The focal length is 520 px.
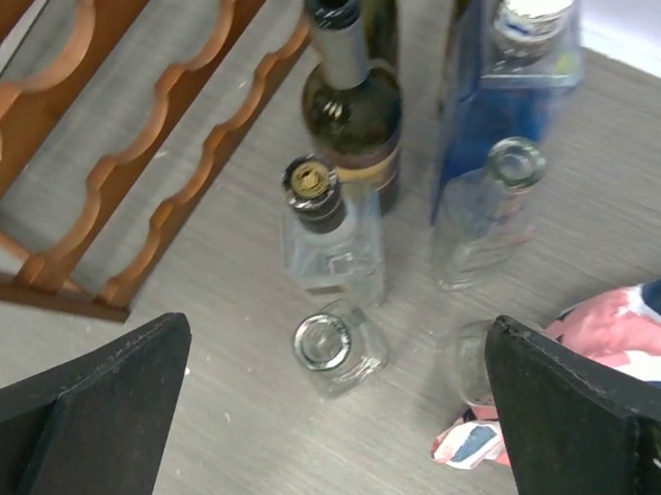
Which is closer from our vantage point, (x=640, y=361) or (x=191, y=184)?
(x=640, y=361)

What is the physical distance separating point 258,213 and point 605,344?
0.352 m

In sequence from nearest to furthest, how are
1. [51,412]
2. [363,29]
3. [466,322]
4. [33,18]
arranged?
1. [51,412]
2. [363,29]
3. [466,322]
4. [33,18]

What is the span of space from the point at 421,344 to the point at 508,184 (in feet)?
0.872

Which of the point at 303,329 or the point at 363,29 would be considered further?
the point at 363,29

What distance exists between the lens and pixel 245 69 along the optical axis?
0.596m

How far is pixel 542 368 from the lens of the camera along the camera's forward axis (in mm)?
104

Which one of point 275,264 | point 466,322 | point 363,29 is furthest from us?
point 275,264

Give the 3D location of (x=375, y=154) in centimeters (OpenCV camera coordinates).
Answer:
(3.3, -6.7, 37.5)

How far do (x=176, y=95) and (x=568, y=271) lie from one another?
39.8 cm

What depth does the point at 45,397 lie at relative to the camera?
0.276ft

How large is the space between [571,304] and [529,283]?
1.73 inches

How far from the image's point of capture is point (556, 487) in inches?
3.81

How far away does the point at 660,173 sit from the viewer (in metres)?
0.510

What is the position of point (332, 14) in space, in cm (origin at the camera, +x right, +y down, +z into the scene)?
(0.1, -11.8, 26.4)

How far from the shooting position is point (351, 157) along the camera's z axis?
37.4 cm

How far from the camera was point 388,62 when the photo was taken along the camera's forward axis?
39.9cm

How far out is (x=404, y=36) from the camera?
580 millimetres

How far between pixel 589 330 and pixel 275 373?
0.291 m

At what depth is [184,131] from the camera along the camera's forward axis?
587mm

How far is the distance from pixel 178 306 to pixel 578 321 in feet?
1.267

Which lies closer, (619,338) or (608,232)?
(619,338)

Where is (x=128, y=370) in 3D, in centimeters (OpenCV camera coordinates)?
(-4.3, 2.6, 11.0)
